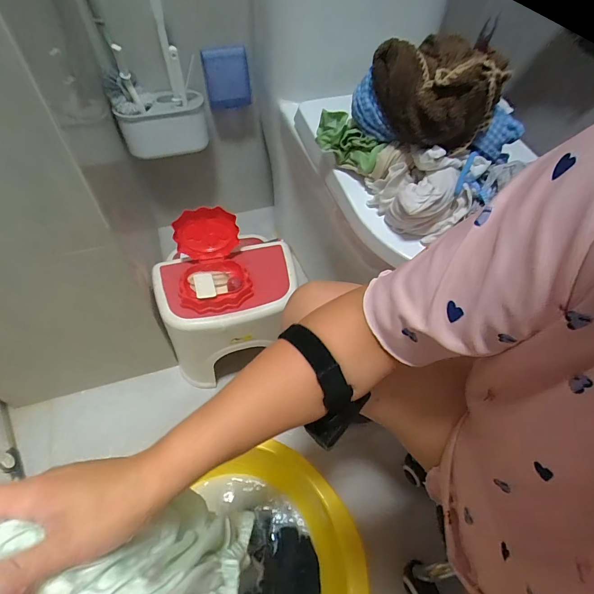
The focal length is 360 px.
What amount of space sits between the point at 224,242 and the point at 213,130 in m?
0.40

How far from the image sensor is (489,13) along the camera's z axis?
0.88 meters

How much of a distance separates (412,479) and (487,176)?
1.862ft

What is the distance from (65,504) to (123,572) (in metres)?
0.06

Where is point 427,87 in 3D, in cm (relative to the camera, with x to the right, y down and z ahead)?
(14.4, -23.1, 39.3)

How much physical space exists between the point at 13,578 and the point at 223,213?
1.901ft

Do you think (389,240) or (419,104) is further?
(389,240)

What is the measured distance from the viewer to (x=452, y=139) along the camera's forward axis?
0.43 meters

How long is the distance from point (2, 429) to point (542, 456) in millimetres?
923

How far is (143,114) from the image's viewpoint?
74.8cm

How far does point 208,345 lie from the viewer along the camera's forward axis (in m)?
0.68

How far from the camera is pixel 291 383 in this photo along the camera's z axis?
0.941ft

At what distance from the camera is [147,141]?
0.81m

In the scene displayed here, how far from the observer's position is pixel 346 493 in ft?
2.29

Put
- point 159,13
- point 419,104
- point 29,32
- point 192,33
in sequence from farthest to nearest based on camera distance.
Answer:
point 192,33 → point 159,13 → point 29,32 → point 419,104

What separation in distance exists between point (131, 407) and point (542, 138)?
43.11 inches

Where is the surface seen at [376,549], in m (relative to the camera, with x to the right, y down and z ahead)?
(0.147, 0.464, 0.656)

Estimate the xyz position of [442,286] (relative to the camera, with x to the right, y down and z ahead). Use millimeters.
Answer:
(104, -8, 255)

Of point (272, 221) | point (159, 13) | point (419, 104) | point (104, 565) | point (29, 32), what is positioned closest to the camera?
point (104, 565)

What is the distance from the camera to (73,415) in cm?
77.9

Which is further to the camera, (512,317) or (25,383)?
(25,383)

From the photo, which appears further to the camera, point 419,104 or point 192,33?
point 192,33

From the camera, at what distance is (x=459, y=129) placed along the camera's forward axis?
41.5 cm
